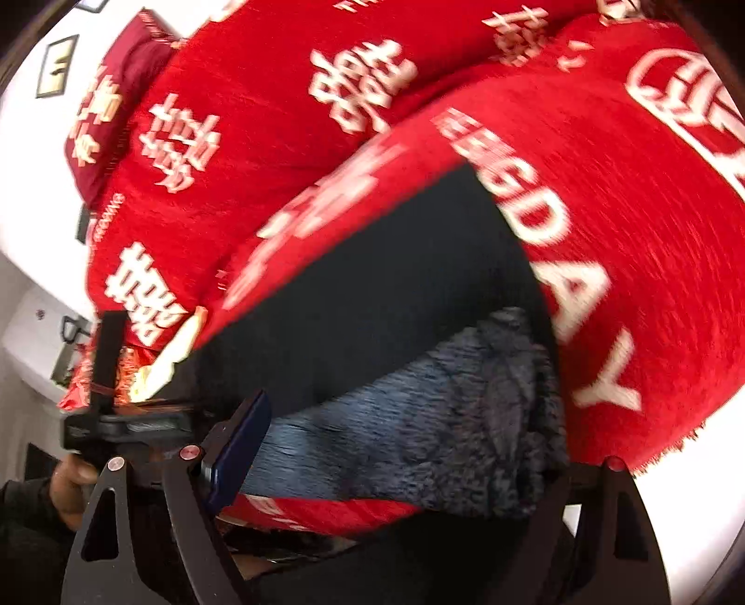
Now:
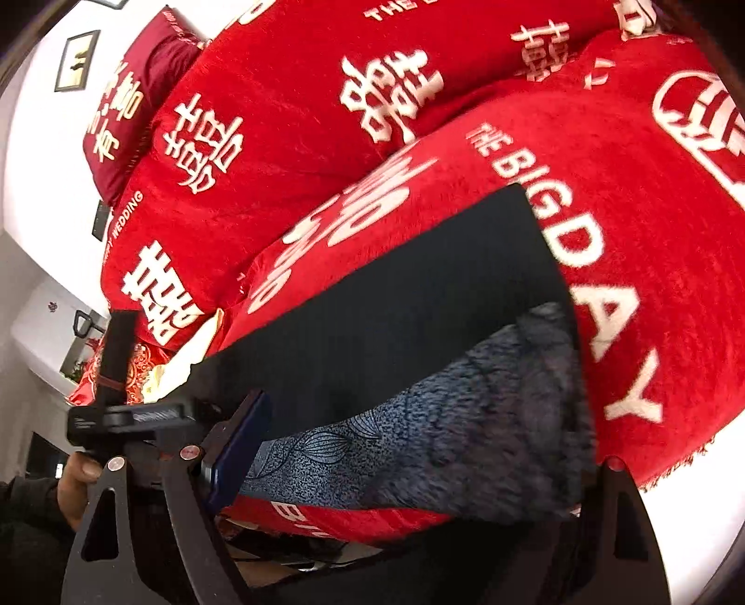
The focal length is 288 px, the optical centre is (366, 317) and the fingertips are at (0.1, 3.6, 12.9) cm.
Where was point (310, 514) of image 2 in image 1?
[284, 506]
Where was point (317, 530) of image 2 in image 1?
[293, 523]
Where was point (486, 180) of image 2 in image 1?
[446, 162]
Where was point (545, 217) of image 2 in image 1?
[504, 194]
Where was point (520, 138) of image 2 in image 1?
[485, 119]
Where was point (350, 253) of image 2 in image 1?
[316, 242]
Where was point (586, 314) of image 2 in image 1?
[550, 295]
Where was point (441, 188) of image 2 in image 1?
[403, 173]
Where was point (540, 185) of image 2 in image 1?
[502, 163]
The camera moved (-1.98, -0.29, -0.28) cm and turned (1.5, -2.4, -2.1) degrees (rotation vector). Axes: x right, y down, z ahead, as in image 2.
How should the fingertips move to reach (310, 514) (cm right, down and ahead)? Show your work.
Match in image 1: (284, 506)
Lens distortion: too large to triangulate
Estimated depth: about 19.9 cm
Right of the camera: about -4.7 cm
Down from the camera: about 16.7 cm
Offset = (right, down, depth) - fingertips = (-4.7, 16.7, 19.9) - (0.1, 3.6, 12.9) = (-4.8, 13.1, 7.0) cm
Would closing now pinch that exact spot? no
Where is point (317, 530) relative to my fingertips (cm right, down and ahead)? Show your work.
Match in image 1: (293, 523)
Lens distortion: too large to triangulate
Estimated depth: about 20.5 cm
Right of the camera: about -4.4 cm
Down from the camera: about 19.3 cm
Offset = (right, down, depth) - fingertips = (-4.4, 19.3, 20.5) - (0.1, 3.6, 12.9) = (-4.5, 15.7, 7.6) cm
Would closing now pinch that exact spot? no
